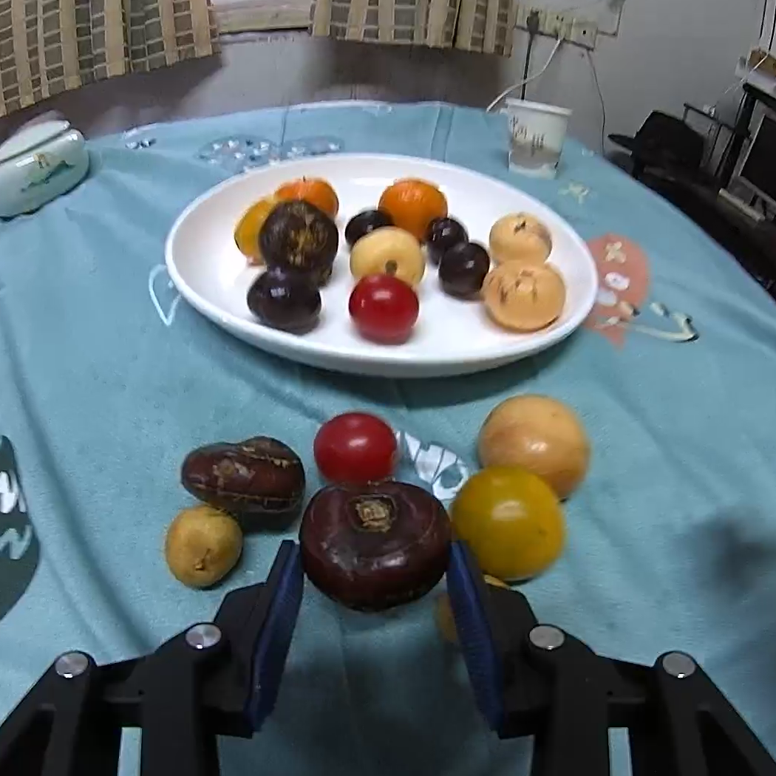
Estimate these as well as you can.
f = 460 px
Can I get the width of the large dark brown mottled fruit at pixel <375, 545> (millimeters)?
The large dark brown mottled fruit at pixel <375, 545> measures 39 millimeters across.
Estimate how far the white plate at pixel <453, 338> lies from the red tomato at pixel <355, 448> in the physical scene. In millimeters, please.
The direct distance between the red tomato at pixel <355, 448> and the white plate at pixel <453, 338> works out to 96 millimeters.
